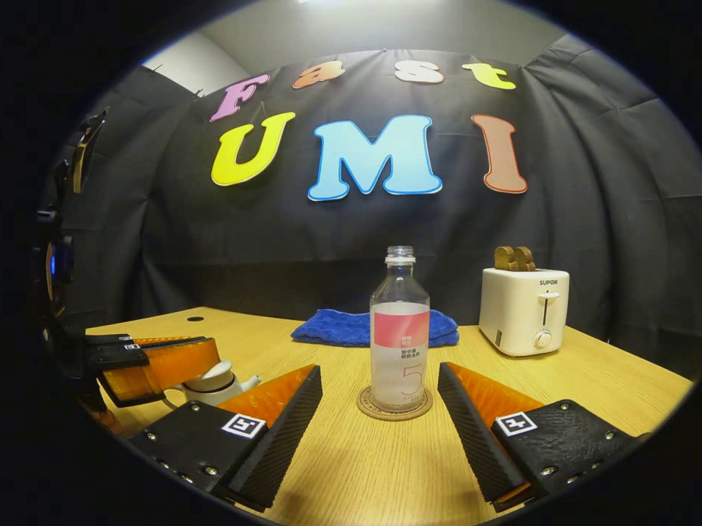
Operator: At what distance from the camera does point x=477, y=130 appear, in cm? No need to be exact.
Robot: ~49 cm.
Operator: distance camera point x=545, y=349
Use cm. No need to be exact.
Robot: ~25 cm.
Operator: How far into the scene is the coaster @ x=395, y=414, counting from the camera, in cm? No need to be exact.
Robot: ~20 cm.
